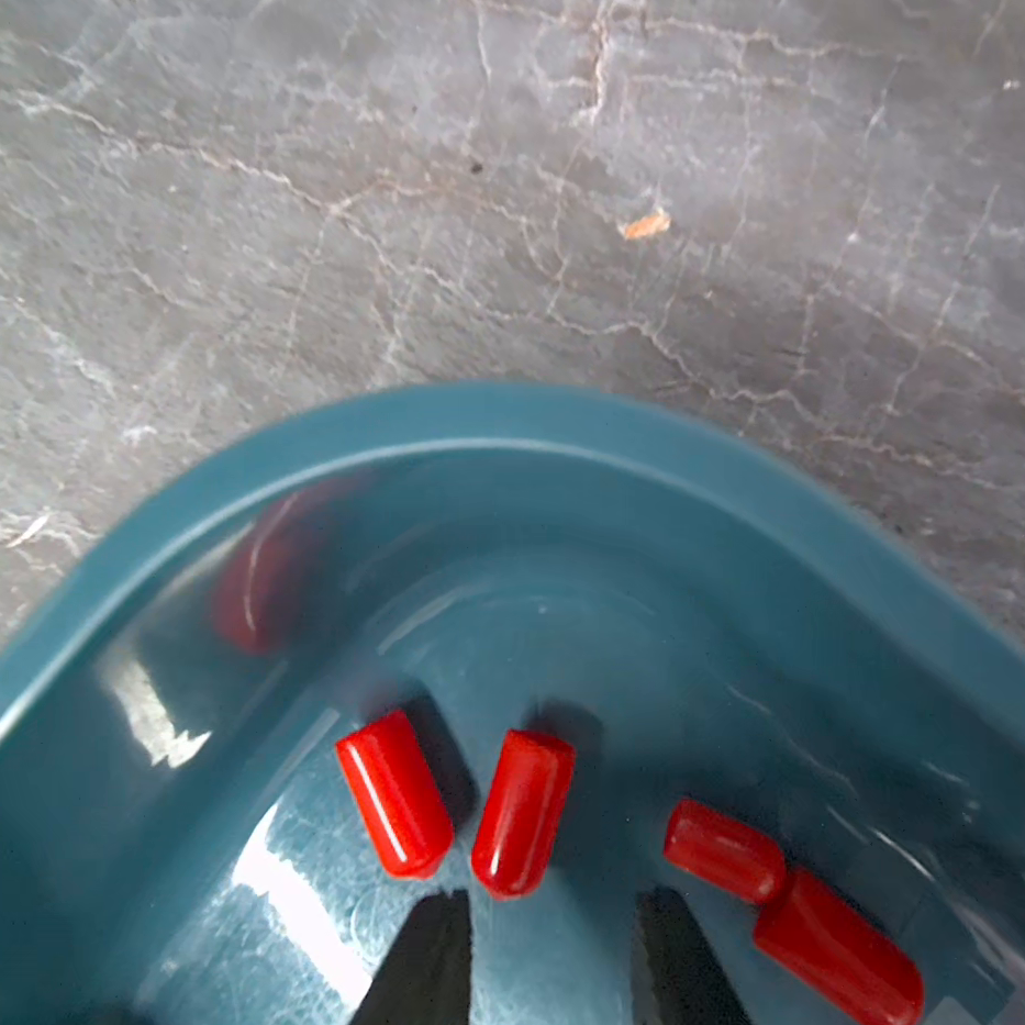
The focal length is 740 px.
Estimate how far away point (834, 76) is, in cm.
12.7
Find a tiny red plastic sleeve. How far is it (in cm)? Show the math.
Location: (817, 933)
Edge pixels: (819, 992), (871, 923)
Apparent size = √((871 - 819)² + (992 - 923)²) = 86 px
Real size ≈ 1.2 cm
Distance = focal length · real size / apparent size = 740 · 1.2 / 86 = 10.3 cm
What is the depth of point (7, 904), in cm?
8.2
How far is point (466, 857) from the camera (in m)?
0.122
